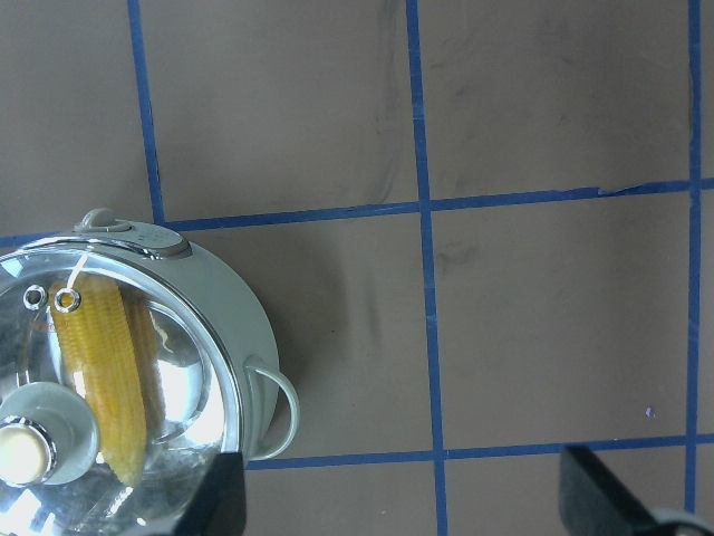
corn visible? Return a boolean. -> True
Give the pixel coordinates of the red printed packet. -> Not visible.
